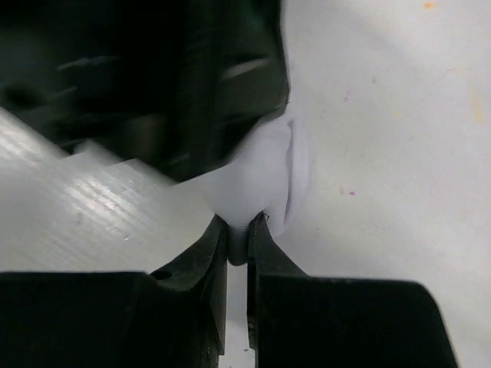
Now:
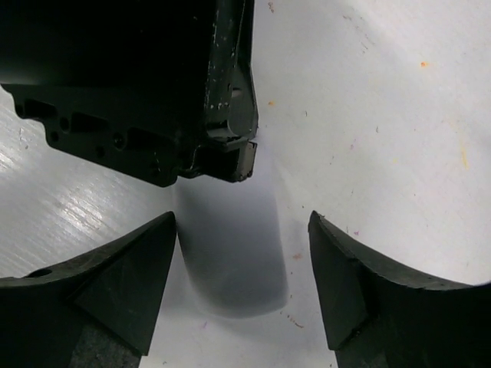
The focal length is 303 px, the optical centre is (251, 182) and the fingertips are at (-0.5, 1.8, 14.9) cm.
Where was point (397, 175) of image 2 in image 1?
[396, 129]
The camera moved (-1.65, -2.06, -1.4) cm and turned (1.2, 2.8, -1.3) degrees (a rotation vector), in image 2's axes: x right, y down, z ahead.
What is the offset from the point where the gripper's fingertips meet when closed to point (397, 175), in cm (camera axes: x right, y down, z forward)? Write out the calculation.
Same point in image 1: (396, 129)
Lens distortion: small
Corrected for the turn = (396, 129) rotated by (-1.2, -2.8, 1.3) degrees = (379, 140)
Disparity in y = 140 - 175 = -35 px
Pixels from centre = 140 - 182 = -42 px
Depth = (focal length * move down - pixels from centre * move ahead) / disparity = (303 * (-2.06) - (-42) * (-1.4)) / (-35) = (-624.18 - 58.8) / (-35) = -682.98 / (-35) = 19.5 cm
Right of the camera = (x - centre x) * depth / focal length = (397 - 251) * 19.5 / 303 = 9.4 cm
Down from the camera = (y - centre y) * depth / focal length = (175 - 182) * 19.5 / 303 = -0.5 cm
From the fingertips = (right, down, depth) - fingertips = (9.4, -0.5, 19.5) - (-0.5, 1.8, 14.9) = (9.9, -2.3, 4.6) cm
Is that point where the fingertips would close? no
